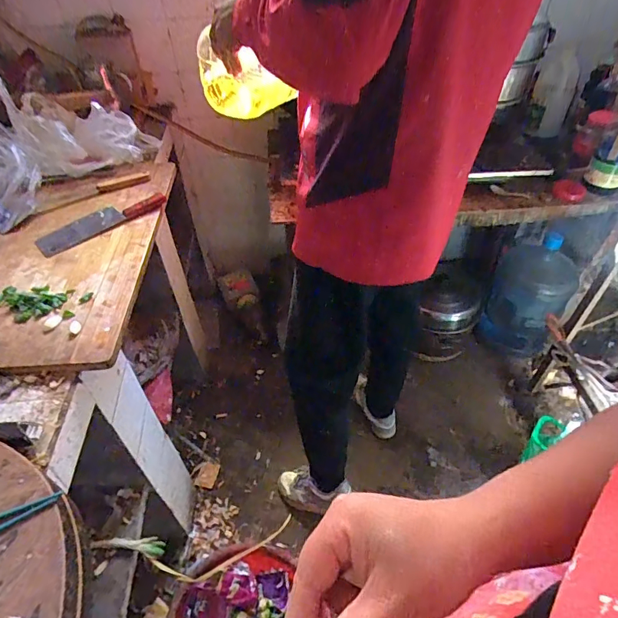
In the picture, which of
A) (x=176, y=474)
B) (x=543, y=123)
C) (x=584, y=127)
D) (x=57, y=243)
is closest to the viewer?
(x=57, y=243)

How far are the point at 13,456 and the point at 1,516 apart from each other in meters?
0.071

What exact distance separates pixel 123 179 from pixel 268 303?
897mm

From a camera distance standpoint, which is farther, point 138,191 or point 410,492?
point 410,492

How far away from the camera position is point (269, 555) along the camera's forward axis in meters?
1.020

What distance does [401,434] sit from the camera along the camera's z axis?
60.17 inches

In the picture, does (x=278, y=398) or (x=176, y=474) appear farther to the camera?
(x=278, y=398)

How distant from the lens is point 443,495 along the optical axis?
144.8cm

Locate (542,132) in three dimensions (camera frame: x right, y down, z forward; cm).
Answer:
(86.0, -64.9, 161.1)

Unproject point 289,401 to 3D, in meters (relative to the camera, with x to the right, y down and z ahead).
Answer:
(-0.073, 0.351, 1.663)

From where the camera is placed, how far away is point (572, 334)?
4.503ft

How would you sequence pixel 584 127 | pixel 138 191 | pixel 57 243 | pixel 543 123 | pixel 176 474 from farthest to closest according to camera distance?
pixel 543 123 > pixel 584 127 > pixel 176 474 > pixel 138 191 > pixel 57 243

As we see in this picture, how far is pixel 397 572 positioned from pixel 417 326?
57.39 inches

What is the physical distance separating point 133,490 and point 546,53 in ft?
5.522

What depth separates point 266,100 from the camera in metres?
0.907

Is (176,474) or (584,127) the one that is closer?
(176,474)

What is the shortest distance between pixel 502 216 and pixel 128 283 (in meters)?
1.087

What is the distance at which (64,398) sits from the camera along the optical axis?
67.2cm

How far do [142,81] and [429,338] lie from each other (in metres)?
1.355

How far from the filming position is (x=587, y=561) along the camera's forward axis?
0.199m

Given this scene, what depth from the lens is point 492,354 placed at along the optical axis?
1683 millimetres

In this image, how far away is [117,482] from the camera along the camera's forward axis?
0.968 m

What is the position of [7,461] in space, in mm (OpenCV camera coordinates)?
(-355, 180, 514)
